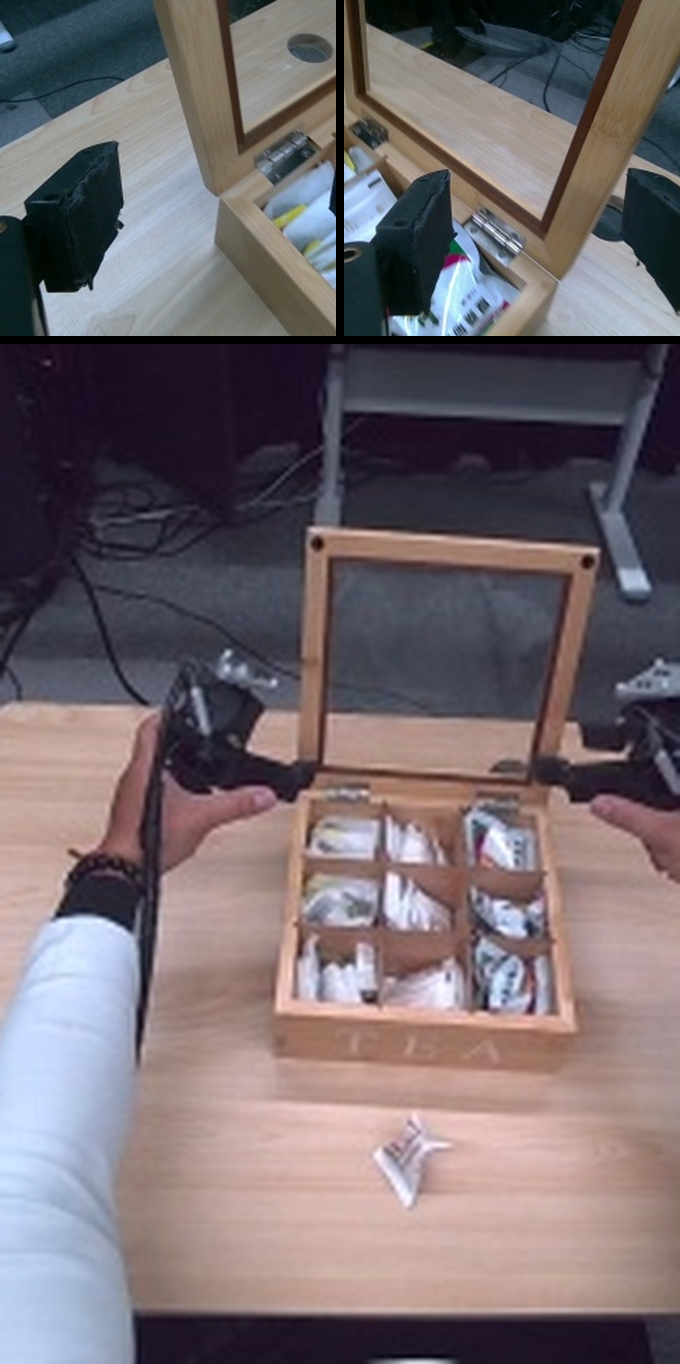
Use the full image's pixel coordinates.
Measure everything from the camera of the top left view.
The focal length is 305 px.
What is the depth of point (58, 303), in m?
0.197
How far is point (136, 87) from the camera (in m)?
0.298
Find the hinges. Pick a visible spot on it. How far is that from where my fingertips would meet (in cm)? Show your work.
Where the fingertips would meet: pixel (234, 173), depth ≈ 11.2 cm
Hinges: pixel (282, 151), depth ≈ 17.2 cm
Ahead = object depth - fingertip depth = 17.2 - 11.2 = 6.0 cm
Right of the fingertips ≈ 3.2 cm
Down from the fingertips ≈ -1.1 cm
Total distance = √(ahead² + right² + down²) = √(6.0² + 3.2² + (-1.1)²) = 6.9 cm
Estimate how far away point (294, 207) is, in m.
0.183
